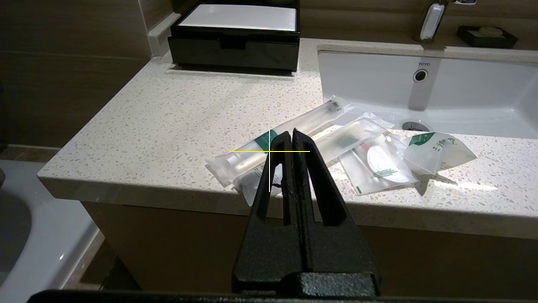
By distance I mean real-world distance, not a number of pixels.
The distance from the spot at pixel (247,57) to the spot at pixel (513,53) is 56.8 cm.
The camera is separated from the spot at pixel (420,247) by 31.7 cm.
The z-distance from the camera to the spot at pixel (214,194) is 29.0 cm.
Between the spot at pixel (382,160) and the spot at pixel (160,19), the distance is 49.3 cm.
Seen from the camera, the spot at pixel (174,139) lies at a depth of 34.6 cm.
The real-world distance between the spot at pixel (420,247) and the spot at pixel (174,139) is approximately 32.3 cm.
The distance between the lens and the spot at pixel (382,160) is 31.1 cm.
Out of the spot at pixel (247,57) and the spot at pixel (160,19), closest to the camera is the spot at pixel (247,57).
